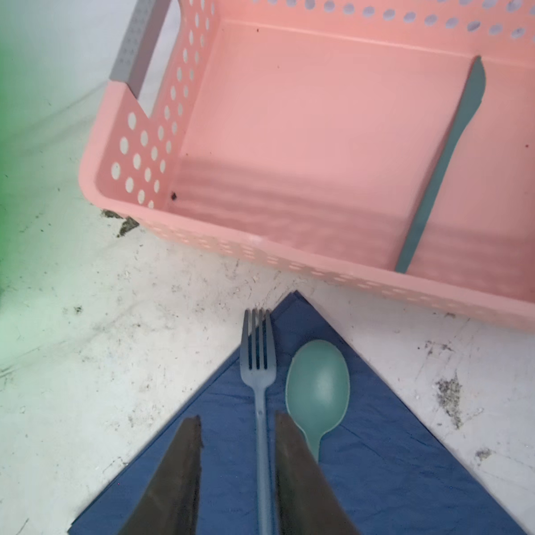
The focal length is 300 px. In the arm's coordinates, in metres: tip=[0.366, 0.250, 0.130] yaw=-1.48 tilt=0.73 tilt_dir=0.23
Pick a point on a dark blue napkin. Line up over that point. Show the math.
Dark blue napkin: at (389, 462)
Where the gripper would land: (250, 386)
Gap right in the image ~ 0.084 m
Gap up in the image ~ -0.042 m
Image right, in the arm's axes = (cos(yaw), sin(yaw)) = (cos(-1.48), sin(-1.48)) = (0.091, -0.996)
Image up, in the arm's axes = (-sin(yaw), cos(yaw)) = (0.996, 0.091)
Move = gap right * image right + gap up * image up = 0.084 * (0.091, -0.996) + (-0.042) * (0.996, 0.091) = (-0.034, -0.087) m
Target = tip + move = (0.366, 0.250) + (-0.034, -0.087) = (0.332, 0.163) m
Distance to move = sqrt((-0.034)**2 + (-0.087)**2) = 0.093 m
Already lined up (within 0.02 m)? 0.093 >= 0.02, so no
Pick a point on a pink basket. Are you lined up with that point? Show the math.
Pink basket: at (144, 153)
Where the gripper would land: (250, 386)
Gap right in the image ~ -0.060 m
Gap up in the image ~ 0.133 m
Image right, in the arm's axes = (cos(yaw), sin(yaw)) = (cos(-1.48), sin(-1.48)) = (0.091, -0.996)
Image up, in the arm's axes = (-sin(yaw), cos(yaw)) = (0.996, 0.091)
Move = gap right * image right + gap up * image up = -0.060 * (0.091, -0.996) + 0.133 * (0.996, 0.091) = (0.127, 0.072) m
Target = tip + move = (0.366, 0.250) + (0.127, 0.072) = (0.493, 0.322) m
Distance to move = sqrt(0.127**2 + 0.072**2) = 0.146 m
Lined up (within 0.02 m)? 0.146 >= 0.02, so no
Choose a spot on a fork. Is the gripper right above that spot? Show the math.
Fork: at (257, 361)
Where the gripper would land: (250, 386)
Gap right in the image ~ 0.004 m
Gap up in the image ~ 0.015 m
Image right, in the arm's axes = (cos(yaw), sin(yaw)) = (cos(-1.48), sin(-1.48)) = (0.091, -0.996)
Image up, in the arm's axes = (-sin(yaw), cos(yaw)) = (0.996, 0.091)
Move = gap right * image right + gap up * image up = 0.004 * (0.091, -0.996) + 0.015 * (0.996, 0.091) = (0.015, -0.003) m
Target = tip + move = (0.366, 0.250) + (0.015, -0.003) = (0.381, 0.247) m
Distance to move = sqrt(0.015**2 + (-0.003)**2) = 0.015 m
Lined up (within 0.02 m)? 0.015 < 0.02, so yes
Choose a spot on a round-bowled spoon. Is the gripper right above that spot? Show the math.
Round-bowled spoon: at (318, 384)
Where the gripper would land: (250, 386)
Gap right in the image ~ 0.042 m
Gap up in the image ~ 0.001 m
Image right, in the arm's axes = (cos(yaw), sin(yaw)) = (cos(-1.48), sin(-1.48)) = (0.091, -0.996)
Image up, in the arm's axes = (-sin(yaw), cos(yaw)) = (0.996, 0.091)
Move = gap right * image right + gap up * image up = 0.042 * (0.091, -0.996) + 0.001 * (0.996, 0.091) = (0.005, -0.042) m
Target = tip + move = (0.366, 0.250) + (0.005, -0.042) = (0.371, 0.208) m
Distance to move = sqrt(0.005**2 + (-0.042)**2) = 0.042 m
Lined up (within 0.02 m)? 0.042 >= 0.02, so no
